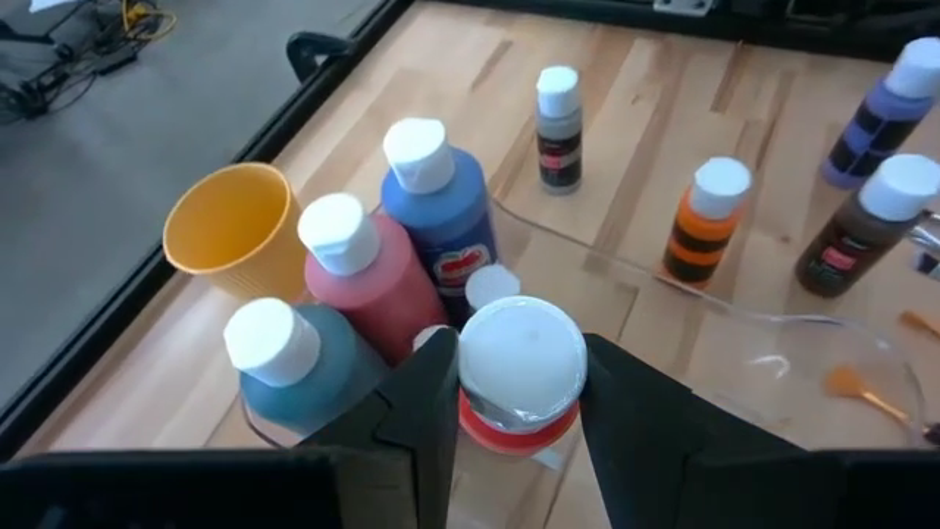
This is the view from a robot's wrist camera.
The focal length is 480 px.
**Question:** On a slide of this picture viewed from its reverse side, which way from the blue bottle @ (435, 199) is the white cap @ (272, 338), right or left? Answer in JSON.
**Answer:** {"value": "right"}

**Question:** Dragging the mouse pointer from the blue bottle @ (435, 199) to the white cap @ (272, 338) in this image, which way would it move, right or left? Answer in JSON.
**Answer:** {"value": "left"}

